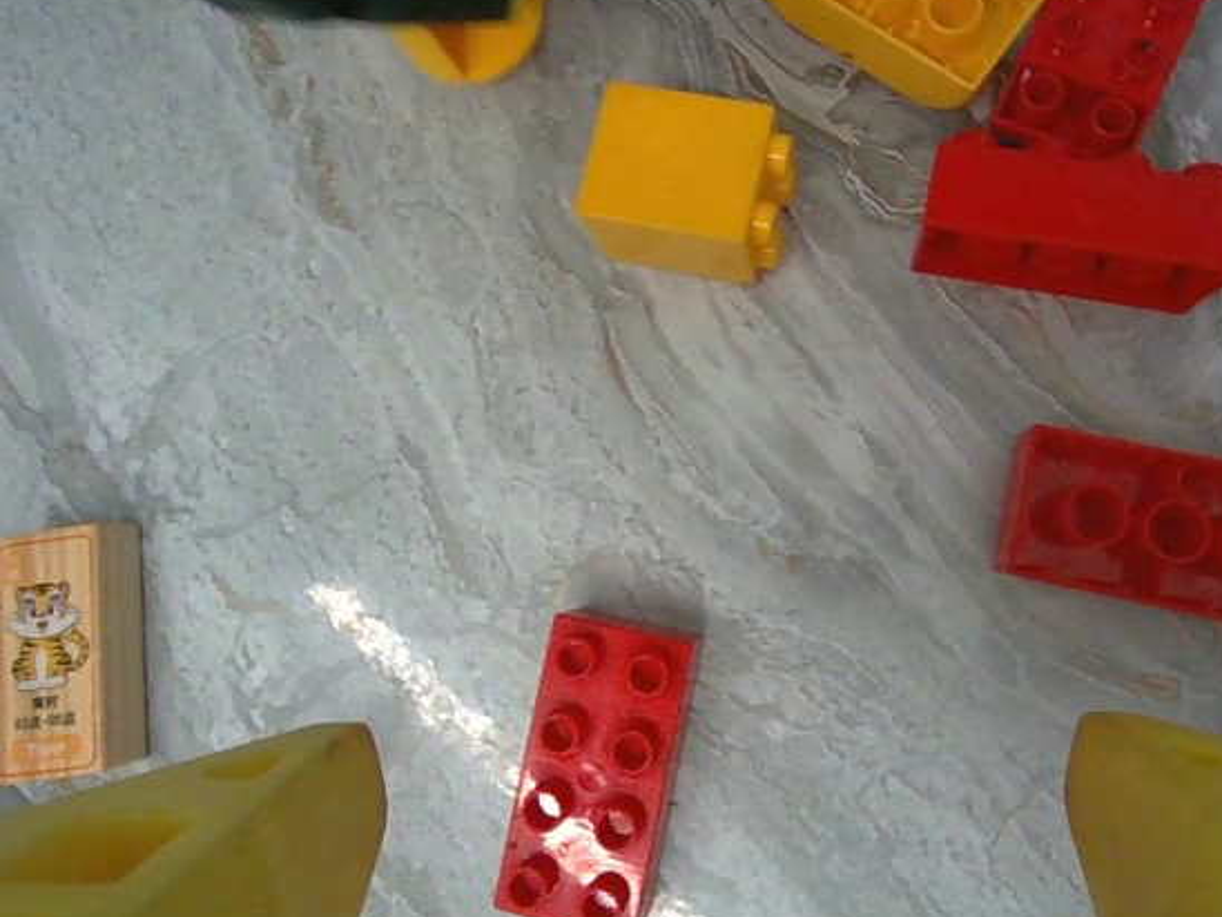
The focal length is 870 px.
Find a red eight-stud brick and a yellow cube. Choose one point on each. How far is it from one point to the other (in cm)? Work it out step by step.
Red eight-stud brick: at (598, 773), depth ≈ 18.5 cm
Yellow cube: at (681, 179), depth ≈ 18.7 cm
Gap across the image ≈ 12.8 cm
Depth gap = 18.7 - 18.5 = 0.2 cm
Total distance = sqrt(gap across the image^2 + depth gap^2) = sqrt(12.8^2 + 0.2^2) = 12.8 cm
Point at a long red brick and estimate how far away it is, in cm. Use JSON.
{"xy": [1176, 532], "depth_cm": 17.7}
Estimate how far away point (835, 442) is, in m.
0.207
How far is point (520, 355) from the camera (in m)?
0.220
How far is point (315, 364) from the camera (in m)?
0.227
